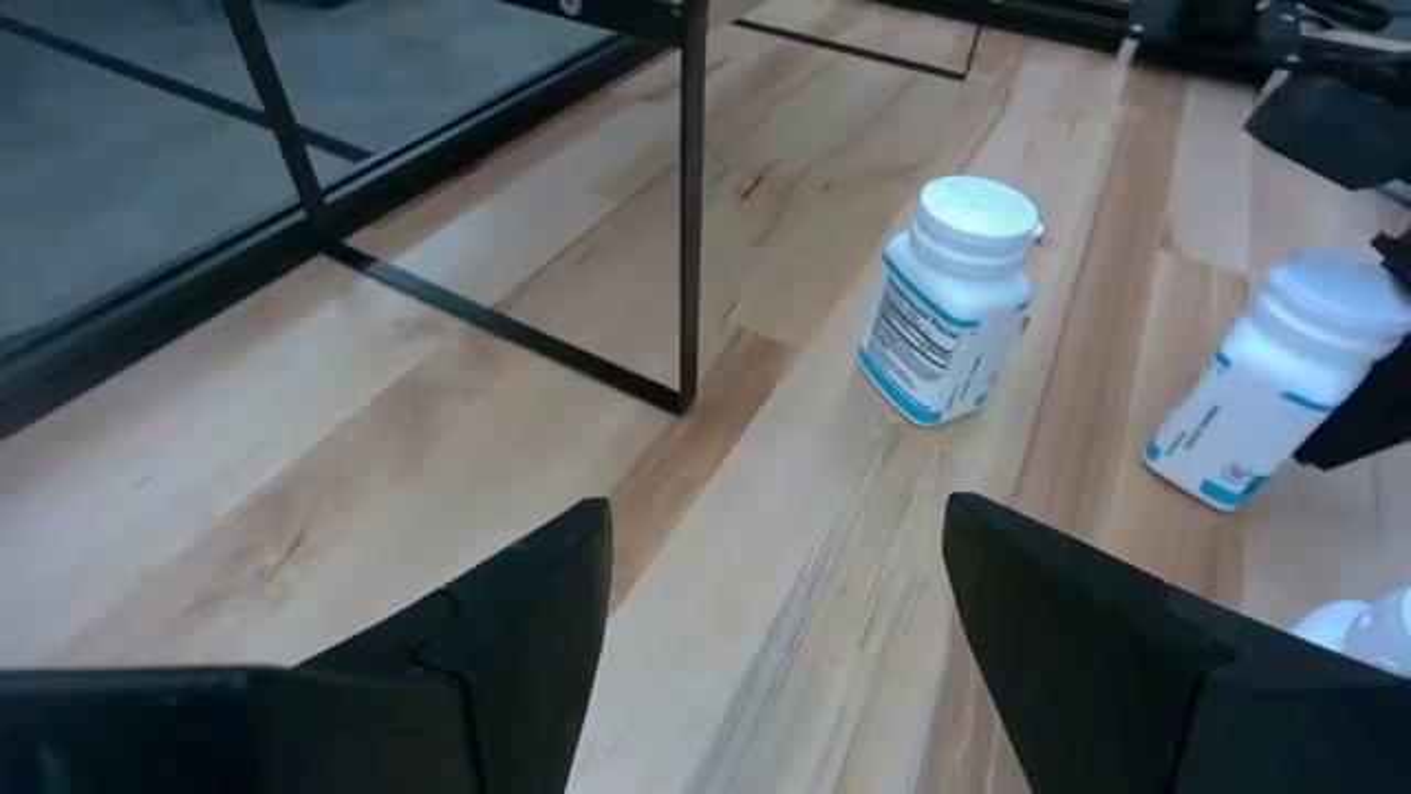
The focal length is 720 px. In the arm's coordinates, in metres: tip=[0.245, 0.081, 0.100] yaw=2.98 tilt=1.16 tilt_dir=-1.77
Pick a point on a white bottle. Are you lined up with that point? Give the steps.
White bottle: pixel (957, 290)
Spot straight below the gripper: (722, 786)
Gap right in the image ≈ 0.075 m
Gap up in the image ≈ 0.135 m
Image right, in the arm's axes = (cos(yaw), sin(yaw)) = (cos(2.98), sin(2.98)) = (-0.987, 0.161)
Image up, in the arm's axes = (-sin(yaw), cos(yaw)) = (-0.161, -0.987)
Move = gap right × image right + gap up × image up = 0.075 × (-0.987, 0.161) + 0.135 × (-0.161, -0.987) = (-0.096, -0.121) m
New position = tip + move = (0.245, 0.081) + (-0.096, -0.121) = (0.149, -0.040) m
Distance to move = √((-0.096)² + (-0.121)²) = 0.154 m
Lined up (within 0.02 m)? 0.154 ≥ 0.02, so no
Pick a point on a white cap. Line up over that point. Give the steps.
White cap: pixel (977, 228)
Spot straight below the gripper: (722, 786)
Gap right in the image ≈ 0.077 m
Gap up in the image ≈ 0.140 m
Image right, in the arm's axes = (cos(yaw), sin(yaw)) = (cos(2.98), sin(2.98)) = (-0.987, 0.161)
Image up, in the arm's axes = (-sin(yaw), cos(yaw)) = (-0.161, -0.987)
Move = gap right × image right + gap up × image up = 0.077 × (-0.987, 0.161) + 0.140 × (-0.161, -0.987) = (-0.099, -0.126) m
New position = tip + move = (0.245, 0.081) + (-0.099, -0.126) = (0.146, -0.045) m
Distance to move = √((-0.099)² + (-0.126)²) = 0.160 m
Lined up to begin with (within 0.02 m)? 0.160 ≥ 0.02, so no
